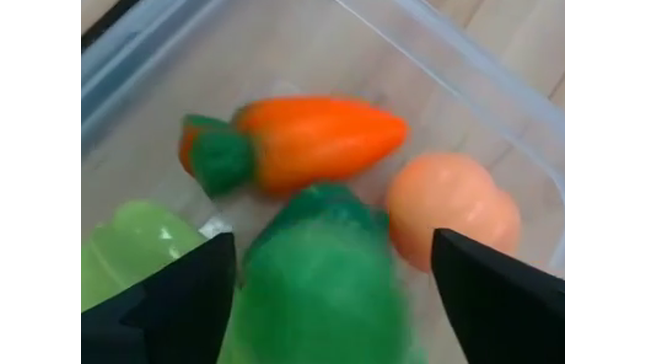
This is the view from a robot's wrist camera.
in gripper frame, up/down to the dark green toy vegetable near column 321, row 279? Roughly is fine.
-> 8 millimetres down
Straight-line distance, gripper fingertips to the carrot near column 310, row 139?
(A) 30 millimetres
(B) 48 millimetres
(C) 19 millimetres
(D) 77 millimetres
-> (B)
